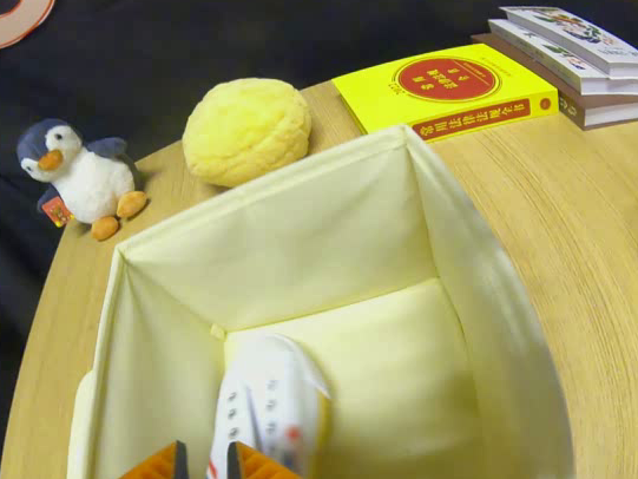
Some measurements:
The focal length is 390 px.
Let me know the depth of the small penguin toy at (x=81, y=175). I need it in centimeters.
47.2

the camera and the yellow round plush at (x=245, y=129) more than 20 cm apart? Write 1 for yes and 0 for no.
1

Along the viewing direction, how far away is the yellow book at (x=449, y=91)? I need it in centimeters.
42.8

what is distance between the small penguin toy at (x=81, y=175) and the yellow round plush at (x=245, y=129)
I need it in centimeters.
26.6

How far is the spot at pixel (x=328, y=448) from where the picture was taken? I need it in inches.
9.4

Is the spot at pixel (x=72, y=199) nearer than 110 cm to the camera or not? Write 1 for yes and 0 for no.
1

